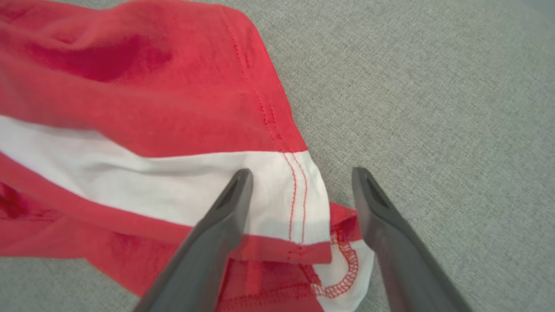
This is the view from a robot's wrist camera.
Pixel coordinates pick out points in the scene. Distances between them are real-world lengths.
How distant is the spot at (x=181, y=22) from the spot at (x=454, y=76)?
17.0 cm
Can you tell how far the spot at (x=444, y=243) is from the camera?
13.3 cm
Need the closer of the spot at (x=218, y=46) and the spot at (x=454, y=76) to the camera.
the spot at (x=218, y=46)
